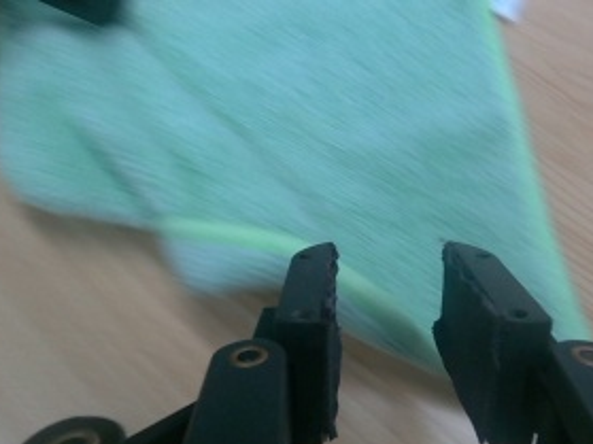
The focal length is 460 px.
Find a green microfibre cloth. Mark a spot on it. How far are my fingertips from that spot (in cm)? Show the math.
Where the fingertips would meet: pixel (386, 281), depth ~ 11.2 cm
Green microfibre cloth: pixel (258, 128), depth ~ 19.1 cm
Ahead = object depth - fingertip depth = 19.1 - 11.2 = 7.9 cm
Right of the fingertips ~ -4.7 cm
Down from the fingertips ~ -5.9 cm
Total distance = sqrt(ahead**2 + right**2 + down**2) = sqrt(7.9**2 + (-4.7)**2 + (-5.9)**2) = 10.9 cm
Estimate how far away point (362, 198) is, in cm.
17.8
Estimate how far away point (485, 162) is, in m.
0.183
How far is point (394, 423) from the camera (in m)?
0.144
